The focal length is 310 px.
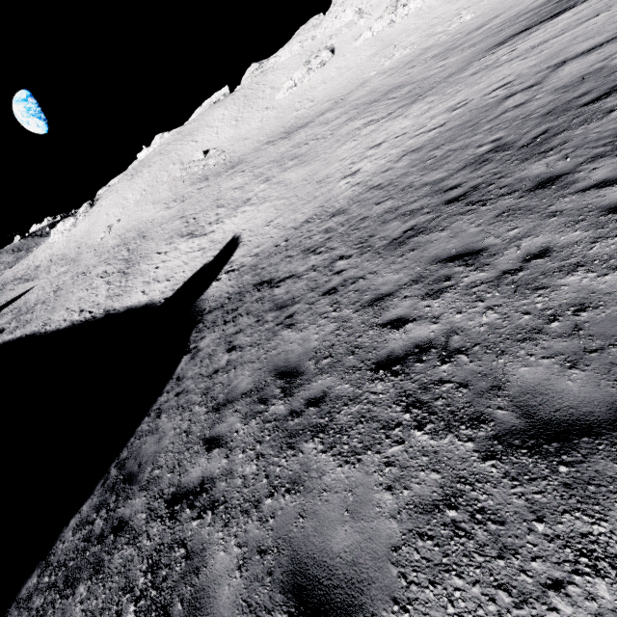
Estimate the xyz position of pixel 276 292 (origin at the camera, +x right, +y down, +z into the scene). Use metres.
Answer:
(-1.26, -0.62, 12.02)

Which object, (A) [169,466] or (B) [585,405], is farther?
(A) [169,466]

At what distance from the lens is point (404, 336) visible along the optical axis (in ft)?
17.0

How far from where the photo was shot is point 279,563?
3225 mm

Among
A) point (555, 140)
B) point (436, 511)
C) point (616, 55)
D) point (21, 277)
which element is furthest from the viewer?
point (21, 277)

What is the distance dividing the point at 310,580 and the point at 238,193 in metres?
37.3

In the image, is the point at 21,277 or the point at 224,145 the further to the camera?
the point at 21,277

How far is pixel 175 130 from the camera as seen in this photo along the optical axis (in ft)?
244

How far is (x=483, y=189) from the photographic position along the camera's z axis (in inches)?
305

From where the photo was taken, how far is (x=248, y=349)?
29.4 feet

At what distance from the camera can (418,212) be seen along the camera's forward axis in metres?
9.19

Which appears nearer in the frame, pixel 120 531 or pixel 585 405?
pixel 585 405

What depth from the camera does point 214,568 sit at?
11.9ft

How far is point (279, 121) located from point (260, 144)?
21.4 ft

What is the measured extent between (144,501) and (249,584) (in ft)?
11.4

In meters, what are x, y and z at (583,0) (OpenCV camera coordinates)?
(16.35, -18.30, 18.33)

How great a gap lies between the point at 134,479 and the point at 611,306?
857cm

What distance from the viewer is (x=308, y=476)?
393cm

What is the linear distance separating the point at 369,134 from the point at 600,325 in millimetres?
25279

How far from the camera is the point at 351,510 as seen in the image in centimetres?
325

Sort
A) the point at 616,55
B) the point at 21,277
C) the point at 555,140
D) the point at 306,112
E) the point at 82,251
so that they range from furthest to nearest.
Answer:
the point at 21,277 > the point at 82,251 > the point at 306,112 > the point at 616,55 > the point at 555,140

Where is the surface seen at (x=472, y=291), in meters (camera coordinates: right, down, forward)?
(2.67, -0.27, 5.02)

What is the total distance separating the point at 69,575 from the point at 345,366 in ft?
18.8
